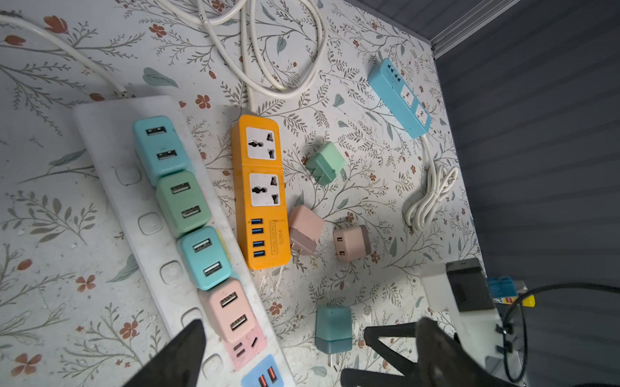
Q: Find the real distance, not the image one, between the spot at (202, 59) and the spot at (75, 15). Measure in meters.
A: 0.109
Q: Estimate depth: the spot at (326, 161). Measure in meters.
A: 0.324
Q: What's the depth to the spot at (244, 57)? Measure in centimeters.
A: 30.7
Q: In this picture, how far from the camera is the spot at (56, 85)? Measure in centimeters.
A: 20.3
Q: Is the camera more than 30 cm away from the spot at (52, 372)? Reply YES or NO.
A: NO
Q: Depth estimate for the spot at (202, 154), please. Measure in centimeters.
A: 26.1
